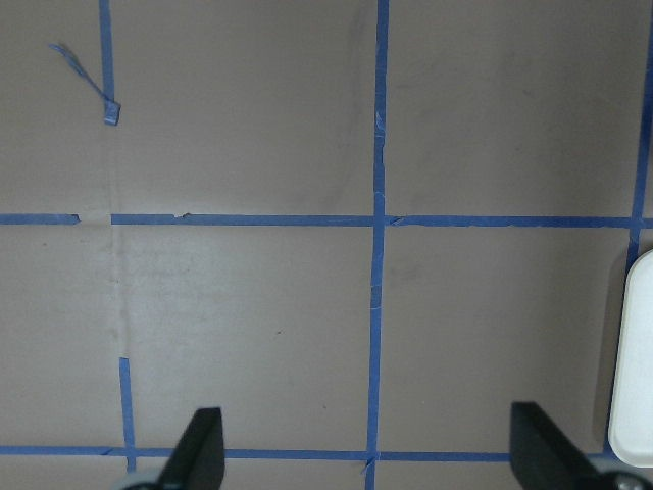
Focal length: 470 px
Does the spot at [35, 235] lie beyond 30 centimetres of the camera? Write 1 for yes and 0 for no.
1
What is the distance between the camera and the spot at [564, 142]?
It's 0.428 metres away.
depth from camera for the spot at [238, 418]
Looks like 0.478 metres.
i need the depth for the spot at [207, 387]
Roughly 0.473 metres.
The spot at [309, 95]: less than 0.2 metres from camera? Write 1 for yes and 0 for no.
0
